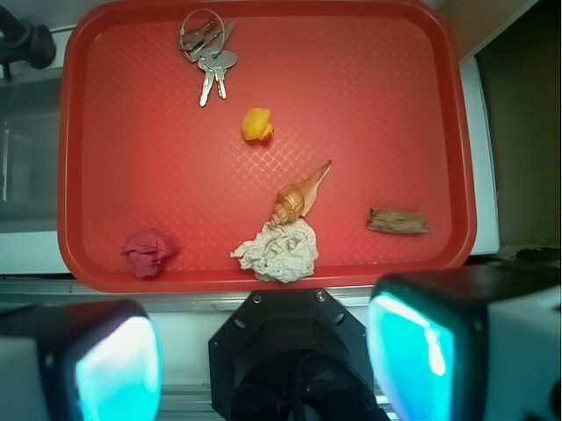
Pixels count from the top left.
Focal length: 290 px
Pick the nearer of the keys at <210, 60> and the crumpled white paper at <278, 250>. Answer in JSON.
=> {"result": "crumpled white paper"}
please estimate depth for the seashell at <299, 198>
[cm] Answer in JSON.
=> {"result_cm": 26.5}
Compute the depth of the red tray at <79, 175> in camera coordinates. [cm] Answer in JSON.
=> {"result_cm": 27.6}
